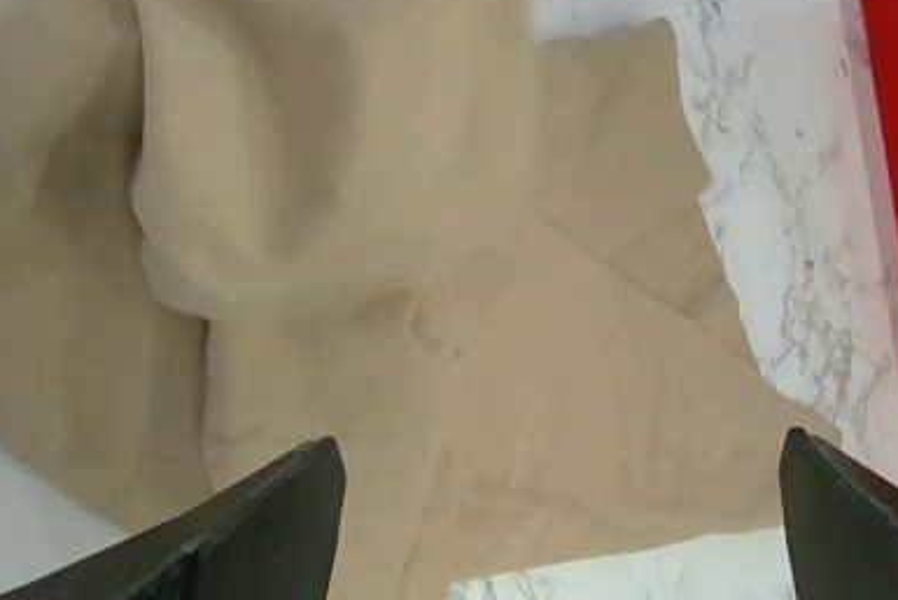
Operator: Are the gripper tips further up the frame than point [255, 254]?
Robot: no
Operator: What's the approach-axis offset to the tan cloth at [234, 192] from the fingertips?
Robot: 109mm
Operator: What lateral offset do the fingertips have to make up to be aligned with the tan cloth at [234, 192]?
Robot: 88mm left
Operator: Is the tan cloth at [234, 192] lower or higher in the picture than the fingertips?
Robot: higher
